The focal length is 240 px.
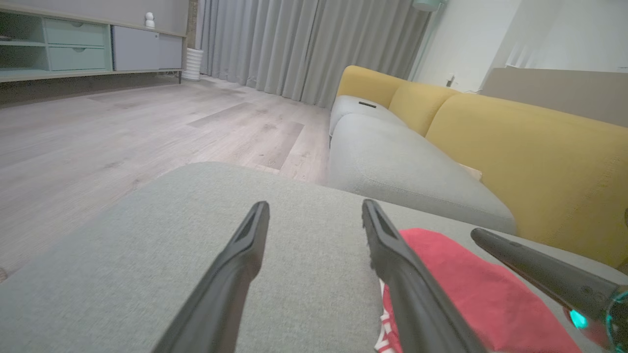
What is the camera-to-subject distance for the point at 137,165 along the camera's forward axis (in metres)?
1.040

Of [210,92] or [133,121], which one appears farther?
[210,92]

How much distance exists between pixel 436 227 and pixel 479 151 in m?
0.844

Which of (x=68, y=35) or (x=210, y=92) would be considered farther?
(x=210, y=92)

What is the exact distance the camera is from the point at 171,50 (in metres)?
2.326

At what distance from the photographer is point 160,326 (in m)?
0.189

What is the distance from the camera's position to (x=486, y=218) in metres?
0.703

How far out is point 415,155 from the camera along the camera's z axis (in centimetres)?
94.0

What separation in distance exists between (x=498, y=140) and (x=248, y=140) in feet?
4.578

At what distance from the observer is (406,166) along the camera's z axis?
788 millimetres

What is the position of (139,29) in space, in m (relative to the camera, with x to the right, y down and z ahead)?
(-1.403, -1.274, 1.854)

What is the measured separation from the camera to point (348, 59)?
11.221 ft

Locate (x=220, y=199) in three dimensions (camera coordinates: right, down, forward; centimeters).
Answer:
(-14.0, 1.9, 35.9)

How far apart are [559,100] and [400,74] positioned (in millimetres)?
2691

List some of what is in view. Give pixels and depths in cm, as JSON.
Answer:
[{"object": "garment", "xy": [466, 289], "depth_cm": 24.9}]

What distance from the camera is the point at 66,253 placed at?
0.232 meters

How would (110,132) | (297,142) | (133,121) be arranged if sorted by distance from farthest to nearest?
(297,142) > (133,121) > (110,132)

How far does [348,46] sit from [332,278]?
3.752m
